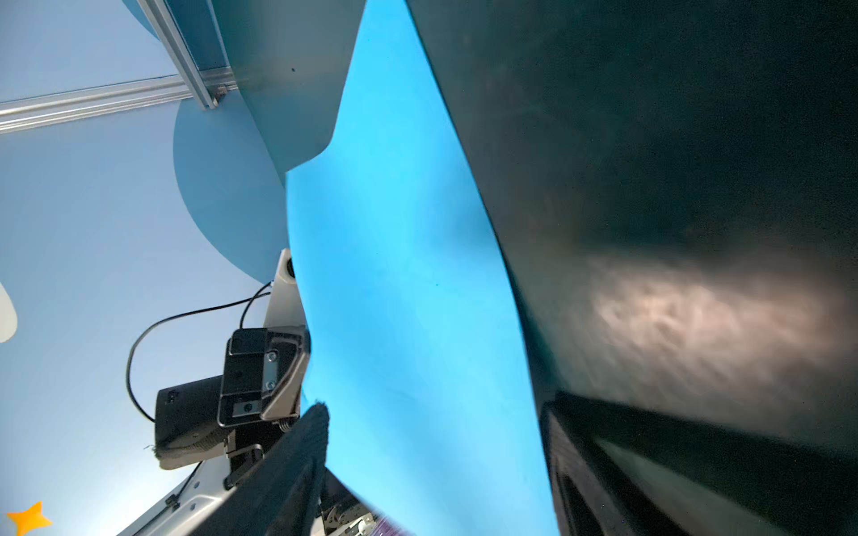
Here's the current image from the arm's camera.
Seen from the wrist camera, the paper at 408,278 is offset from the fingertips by 10 mm left.
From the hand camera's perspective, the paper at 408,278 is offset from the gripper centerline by 15 mm up.
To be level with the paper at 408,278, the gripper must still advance 54 mm.
